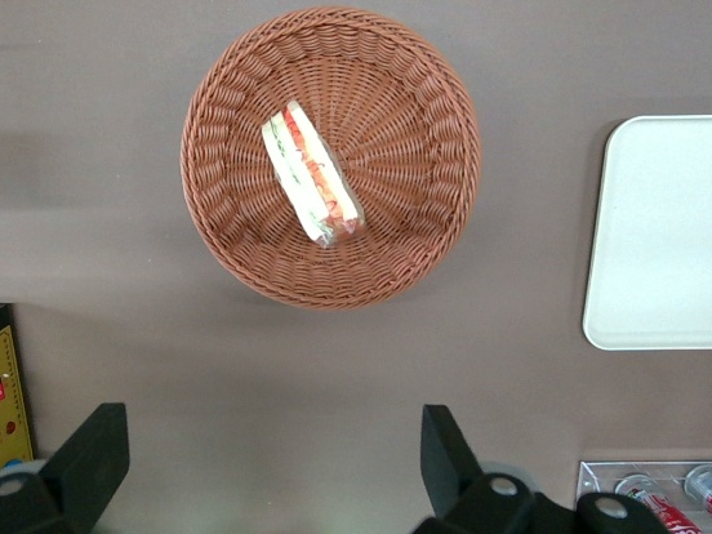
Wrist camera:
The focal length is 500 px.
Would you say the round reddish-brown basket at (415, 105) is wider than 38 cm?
Nope
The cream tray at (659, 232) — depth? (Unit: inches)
21.8 in
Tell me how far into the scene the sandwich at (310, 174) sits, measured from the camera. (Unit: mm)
452 mm
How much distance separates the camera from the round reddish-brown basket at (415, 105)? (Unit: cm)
51.2 cm
